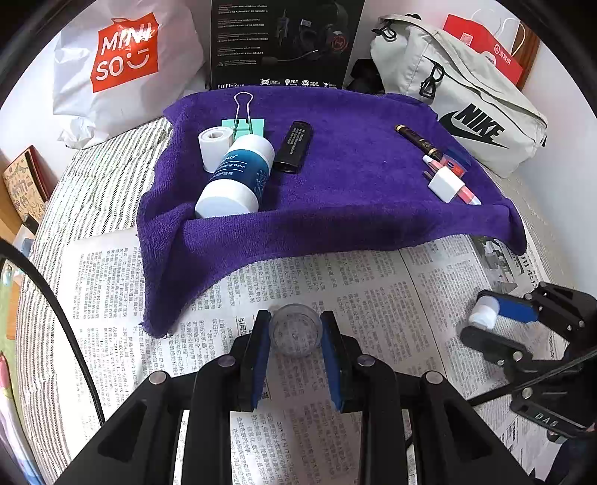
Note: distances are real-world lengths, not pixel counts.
- Distance between point x=293, y=243 and point x=262, y=147 please
No need to be exact.
- About 7 cm
- What's the range from the camera to point x=387, y=291? No need to be exact.
- About 14 cm
- Need depth of point x=150, y=266 from the camera. No need to be exact.
- About 9 cm
- Of point x=262, y=147 and point x=262, y=100, which one is farther from the camera?
- Point x=262, y=100
- is the camera less than 70 cm away from point x=357, y=83
Return a boolean.
- True
- Work out which of point x=293, y=243 and point x=384, y=105 is closer to the camera.
- Point x=293, y=243
